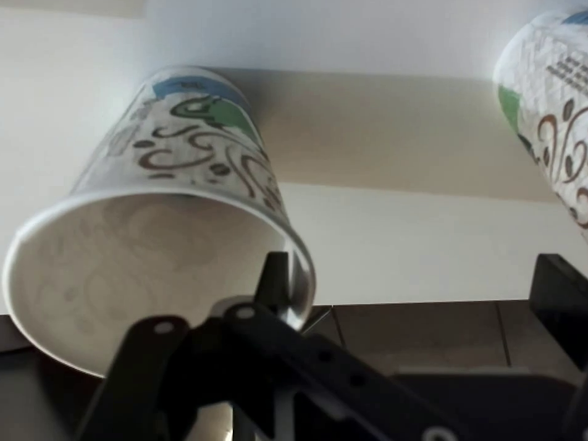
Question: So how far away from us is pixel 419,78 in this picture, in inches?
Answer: 8.7 in

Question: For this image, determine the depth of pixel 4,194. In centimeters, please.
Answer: 24.2 cm

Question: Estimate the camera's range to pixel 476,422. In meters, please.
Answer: 0.080 m

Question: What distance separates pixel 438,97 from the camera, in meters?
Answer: 0.227 m

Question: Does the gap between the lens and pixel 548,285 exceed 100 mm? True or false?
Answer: true

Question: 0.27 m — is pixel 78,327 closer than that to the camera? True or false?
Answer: true

